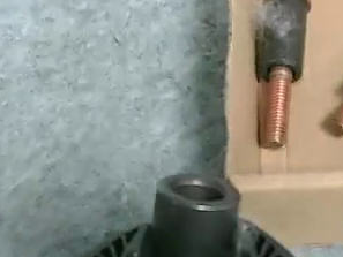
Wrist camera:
Pixel (179, 202) and pixel (47, 179): how much farther off is the second one in cm? 11.3 cm farther.
Give the range difference of pixel (23, 16) relative to pixel (38, 127). Report lengths in cm. by 4.4 cm
how far pixel (47, 179) from pixel (298, 150)
Report lengths in cm. approx 10.5 cm
depth of pixel (104, 143)
Report lengths in cm. Close to 22.5 cm.
What distance is pixel (126, 150) from the camera at in cm? It's 21.9 cm away.
